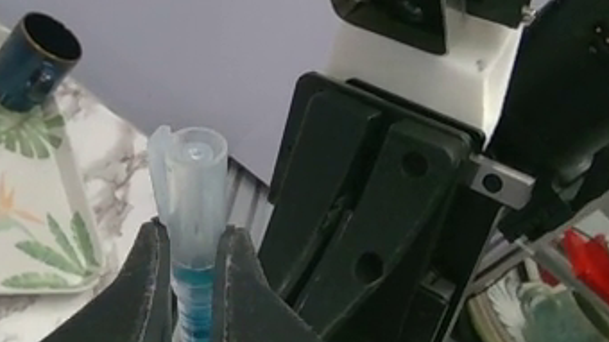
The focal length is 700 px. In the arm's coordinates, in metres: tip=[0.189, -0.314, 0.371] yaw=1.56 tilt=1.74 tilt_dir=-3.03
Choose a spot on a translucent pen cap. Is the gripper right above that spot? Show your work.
Translucent pen cap: pixel (201, 190)
Where the gripper would land: below the picture
Error right in the picture: about -0.012 m
Error up in the picture: about -0.007 m (as if seen from straight overhead; perspective puts the point's pixel above the landing spot)
Picture right, in the arm's axes = (cos(yaw), sin(yaw)) = (cos(1.56), sin(1.56)) = (0.011, 1.000)
Picture up, in the arm's axes = (-sin(yaw), cos(yaw)) = (-1.000, 0.011)
Move = error right * picture right + error up * picture up = -0.012 * (0.011, 1.000) + (-0.007) * (-1.000, 0.011) = (0.007, -0.012) m
Target = tip + move = (0.189, -0.314) + (0.007, -0.012) = (0.196, -0.326) m
Distance to move = sqrt(0.007^2 + (-0.012)^2) = 0.014 m
Lined up (within 0.02 m)? 0.014 < 0.02, so yes
